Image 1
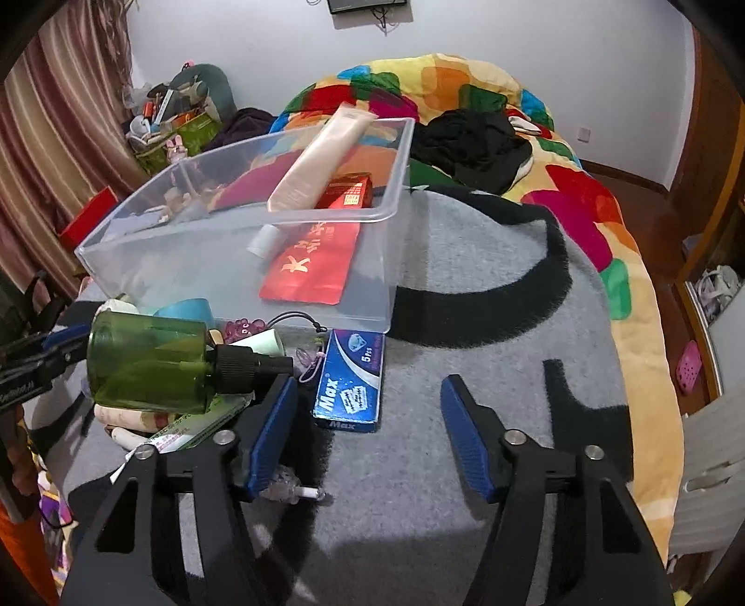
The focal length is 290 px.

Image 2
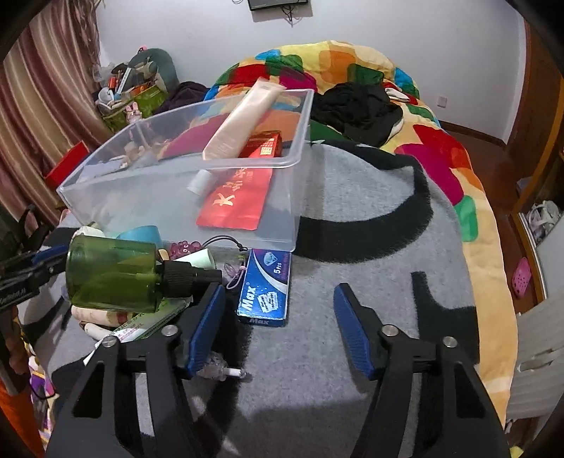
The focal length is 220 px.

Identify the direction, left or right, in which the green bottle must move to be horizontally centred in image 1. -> right
